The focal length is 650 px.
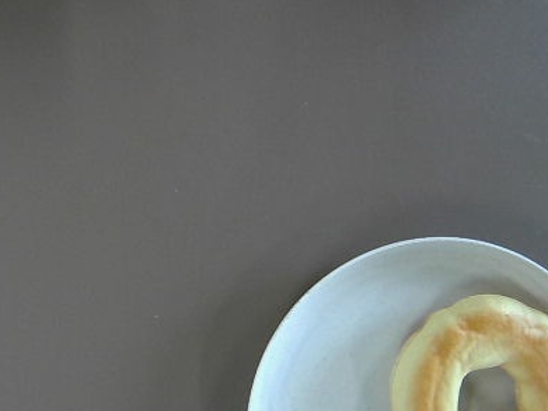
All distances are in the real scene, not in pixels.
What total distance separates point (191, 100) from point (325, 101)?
7.5 centimetres

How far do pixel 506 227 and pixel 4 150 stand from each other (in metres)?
0.283

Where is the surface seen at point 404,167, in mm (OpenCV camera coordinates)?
(72, -21, 374)

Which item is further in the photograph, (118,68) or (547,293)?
(547,293)

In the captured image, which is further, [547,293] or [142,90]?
[547,293]

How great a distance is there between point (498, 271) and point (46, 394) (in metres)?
0.259

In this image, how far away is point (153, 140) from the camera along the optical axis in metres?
0.355

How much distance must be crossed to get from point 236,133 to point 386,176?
0.087 m

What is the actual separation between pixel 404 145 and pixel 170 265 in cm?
14.7

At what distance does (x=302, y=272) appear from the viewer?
1.208 ft

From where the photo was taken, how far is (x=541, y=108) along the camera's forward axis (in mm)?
383

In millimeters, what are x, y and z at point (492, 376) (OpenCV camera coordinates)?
(123, 96, 383)

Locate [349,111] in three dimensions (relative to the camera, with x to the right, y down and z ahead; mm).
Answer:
(42, -52, 369)

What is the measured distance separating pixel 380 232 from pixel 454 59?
0.345 feet

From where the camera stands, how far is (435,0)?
37.4cm

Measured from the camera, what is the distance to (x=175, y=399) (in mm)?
360

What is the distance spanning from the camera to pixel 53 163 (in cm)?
34.8

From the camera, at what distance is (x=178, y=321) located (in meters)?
0.359

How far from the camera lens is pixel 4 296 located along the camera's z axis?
0.346 metres

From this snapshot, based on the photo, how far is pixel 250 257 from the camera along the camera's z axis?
1.194ft
